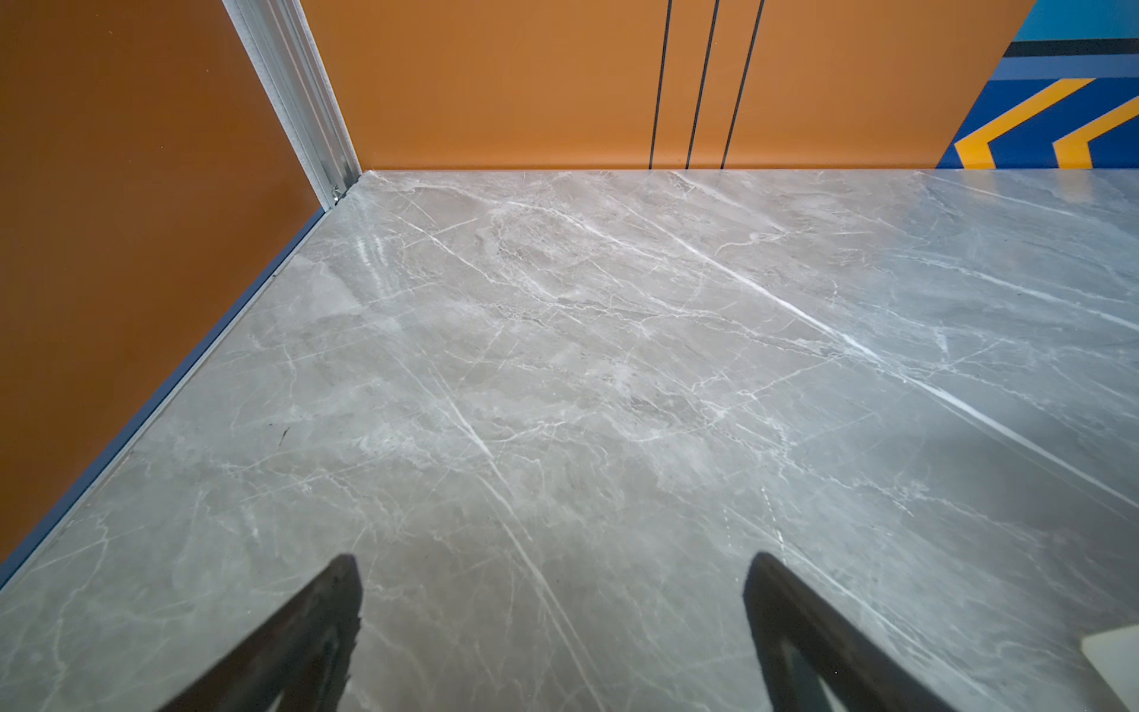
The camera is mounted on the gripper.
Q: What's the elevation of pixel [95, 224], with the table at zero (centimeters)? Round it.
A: 5 centimeters
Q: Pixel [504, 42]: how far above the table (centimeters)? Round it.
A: 9 centimeters
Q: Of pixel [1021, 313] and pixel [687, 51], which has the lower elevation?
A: Pixel [1021, 313]
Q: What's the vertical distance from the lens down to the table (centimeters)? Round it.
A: 17 centimeters
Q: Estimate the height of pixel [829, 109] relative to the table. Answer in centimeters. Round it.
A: 3 centimeters
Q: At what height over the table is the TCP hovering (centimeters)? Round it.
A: 7 centimeters
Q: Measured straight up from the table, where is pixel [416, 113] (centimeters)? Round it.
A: 3 centimeters
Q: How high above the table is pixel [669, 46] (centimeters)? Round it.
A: 8 centimeters
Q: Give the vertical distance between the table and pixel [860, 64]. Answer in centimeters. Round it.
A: 6 centimeters
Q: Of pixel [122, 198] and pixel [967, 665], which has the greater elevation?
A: Pixel [122, 198]
